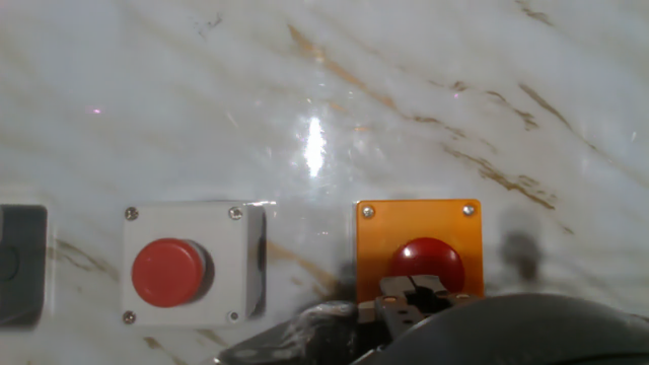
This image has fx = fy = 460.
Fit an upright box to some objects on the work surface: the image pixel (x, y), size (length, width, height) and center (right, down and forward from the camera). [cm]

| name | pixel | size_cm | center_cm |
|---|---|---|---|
| white push button box | [196, 264] | [7.2, 6.8, 9.5] | [-7.6, 4.7, 28.0] |

